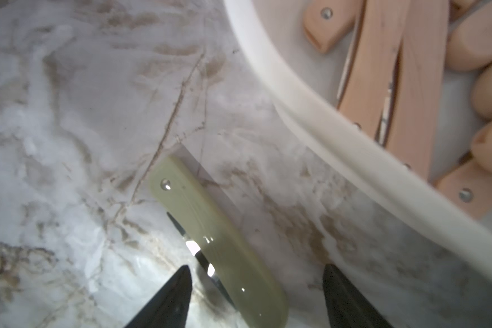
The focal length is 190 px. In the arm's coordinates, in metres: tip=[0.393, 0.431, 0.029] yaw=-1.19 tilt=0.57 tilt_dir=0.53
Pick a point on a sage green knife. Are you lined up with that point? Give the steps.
Sage green knife: at (217, 248)
Spot straight below the gripper: (259, 275)
Error right in the image ~ -0.021 m
Error up in the image ~ 0.013 m
Image right, in the arm's axes = (cos(yaw), sin(yaw)) = (cos(-1.19), sin(-1.19)) = (0.372, -0.928)
Image up, in the arm's axes = (-sin(yaw), cos(yaw)) = (0.928, 0.372)
Move = error right * image right + error up * image up = -0.021 * (0.372, -0.928) + 0.013 * (0.928, 0.372) = (0.004, 0.024) m
Goal = tip + move = (0.393, 0.431) + (0.004, 0.024) = (0.397, 0.455) m
Distance to move = sqrt(0.004**2 + 0.024**2) = 0.024 m
Lined up (within 0.02 m)? 0.024 >= 0.02, so no
